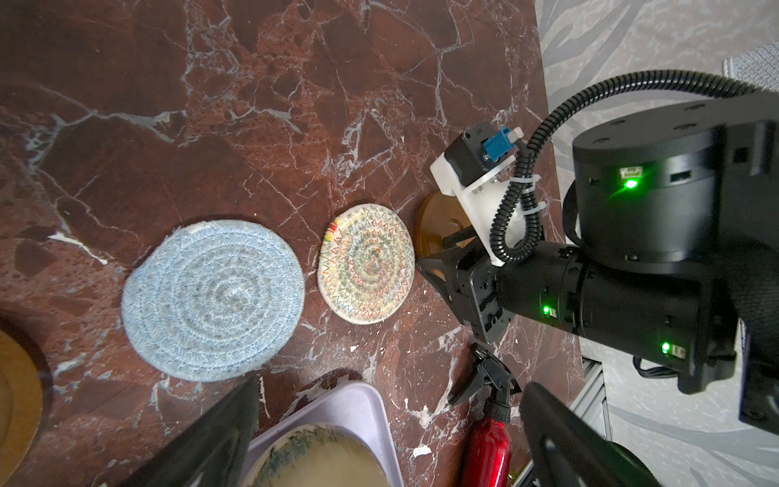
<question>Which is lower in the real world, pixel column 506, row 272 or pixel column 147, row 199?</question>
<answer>pixel column 147, row 199</answer>
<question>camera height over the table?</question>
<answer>about 231 mm</answer>
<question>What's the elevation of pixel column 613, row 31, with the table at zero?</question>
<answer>about 77 mm</answer>
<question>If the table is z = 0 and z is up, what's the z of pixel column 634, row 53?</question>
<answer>about 100 mm</answer>
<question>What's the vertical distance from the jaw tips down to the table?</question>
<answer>about 152 mm</answer>
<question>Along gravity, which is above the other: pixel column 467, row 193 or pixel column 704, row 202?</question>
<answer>pixel column 704, row 202</answer>
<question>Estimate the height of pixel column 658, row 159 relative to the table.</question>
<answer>about 203 mm</answer>
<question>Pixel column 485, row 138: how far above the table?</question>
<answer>about 113 mm</answer>
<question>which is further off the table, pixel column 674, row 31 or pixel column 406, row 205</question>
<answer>pixel column 674, row 31</answer>
